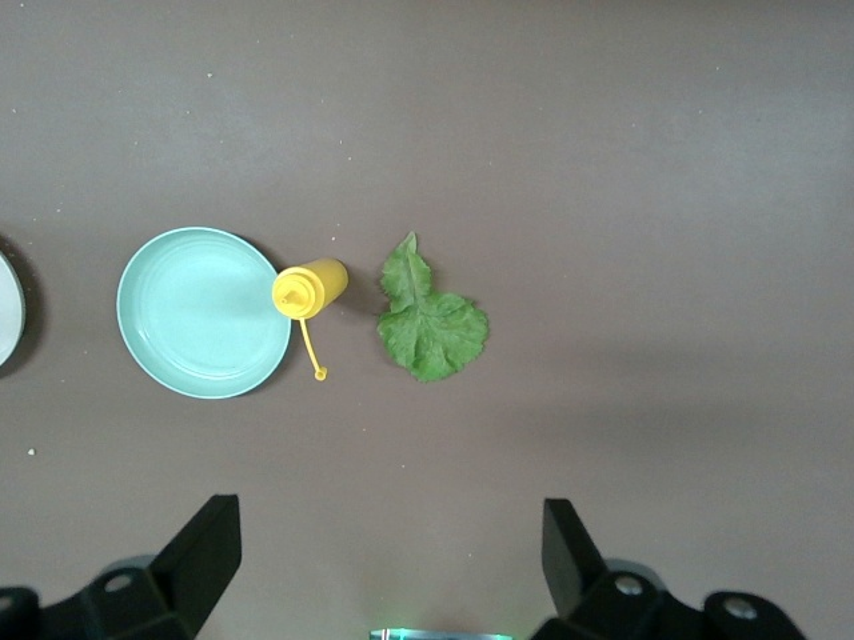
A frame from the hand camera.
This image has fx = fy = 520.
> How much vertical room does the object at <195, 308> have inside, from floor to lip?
1.8 cm
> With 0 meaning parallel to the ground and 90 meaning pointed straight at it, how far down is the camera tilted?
78°
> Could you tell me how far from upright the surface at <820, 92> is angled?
90°
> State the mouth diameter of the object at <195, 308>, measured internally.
18.2 cm
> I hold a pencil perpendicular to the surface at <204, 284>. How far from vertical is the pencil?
1°
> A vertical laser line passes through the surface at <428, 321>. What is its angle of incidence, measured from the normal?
5°
